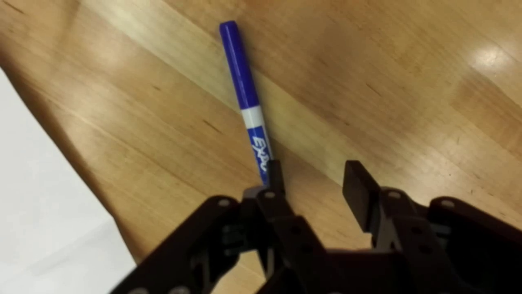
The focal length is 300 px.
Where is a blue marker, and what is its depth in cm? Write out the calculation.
Position in the image: (233, 44)
Endpoints: (239, 105), (258, 99)
Size in pixels = √((258 - 239)² + (105 - 99)²) = 20 px
Real size ≈ 1.1 cm
Depth = focal length × real size / size in pixels = 300 × 1.1 / 20 = 16.5 cm
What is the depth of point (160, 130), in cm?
17.2
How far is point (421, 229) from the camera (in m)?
0.096
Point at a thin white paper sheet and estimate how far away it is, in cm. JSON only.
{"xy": [66, 256], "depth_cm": 17.3}
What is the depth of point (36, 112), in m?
0.166
